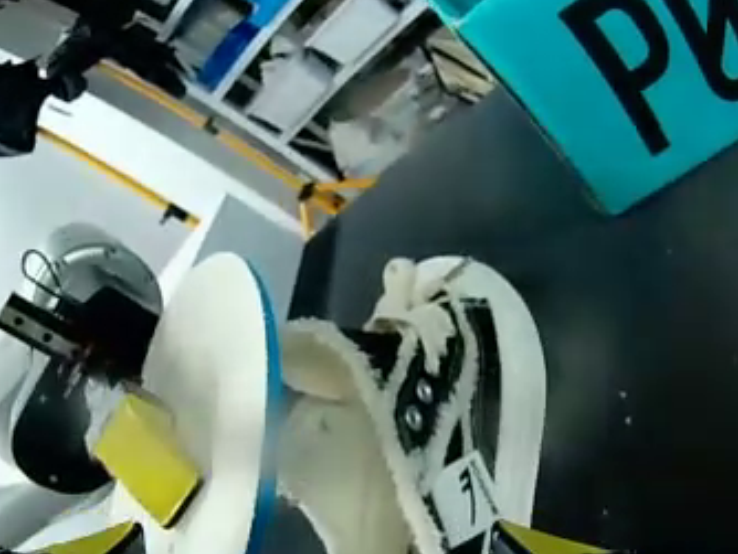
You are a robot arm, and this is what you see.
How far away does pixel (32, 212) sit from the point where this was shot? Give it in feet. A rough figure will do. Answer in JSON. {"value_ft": 5}
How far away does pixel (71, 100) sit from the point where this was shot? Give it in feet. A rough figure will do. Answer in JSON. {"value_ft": 5}
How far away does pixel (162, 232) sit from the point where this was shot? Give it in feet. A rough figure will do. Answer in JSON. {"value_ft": 7}
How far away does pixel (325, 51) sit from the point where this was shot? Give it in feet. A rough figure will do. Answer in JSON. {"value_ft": 6}
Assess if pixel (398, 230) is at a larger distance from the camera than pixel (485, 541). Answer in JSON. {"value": true}
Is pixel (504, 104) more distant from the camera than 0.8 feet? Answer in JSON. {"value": true}
